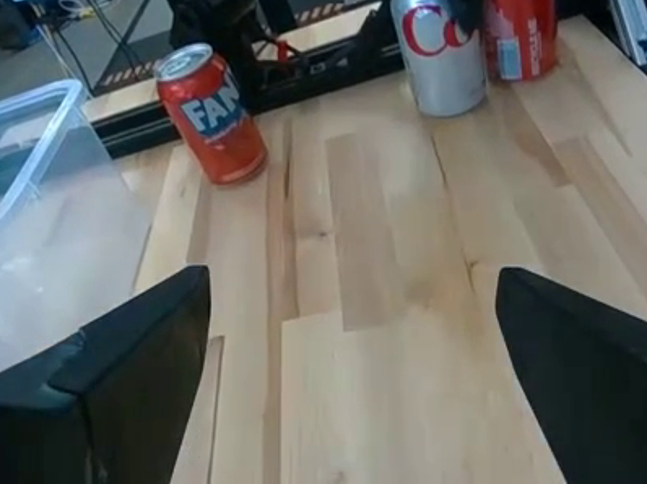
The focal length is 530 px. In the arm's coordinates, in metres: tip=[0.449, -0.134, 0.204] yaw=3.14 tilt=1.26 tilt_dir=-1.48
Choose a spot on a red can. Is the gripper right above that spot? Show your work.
Red can: pixel (200, 101)
Going straight down, the gripper lands: below the image
Error right in the image ~ -0.134 m
Error up in the image ~ 0.318 m
Image right, in the arm's axes = (cos(yaw), sin(yaw)) = (cos(3.14), sin(3.14)) = (-1.000, 0.002)
Image up, in the arm's axes = (-sin(yaw), cos(yaw)) = (-0.002, -1.000)
Move = error right * image right + error up * image up = -0.134 * (-1.000, 0.002) + 0.318 * (-0.002, -1.000) = (0.133, -0.318) m
Target = tip + move = (0.449, -0.134) + (0.133, -0.318) = (0.582, -0.452) m
Distance to move = sqrt(0.133**2 + (-0.318)**2) = 0.345 m
Lined up (within 0.02 m)? 0.345 >= 0.02, so no
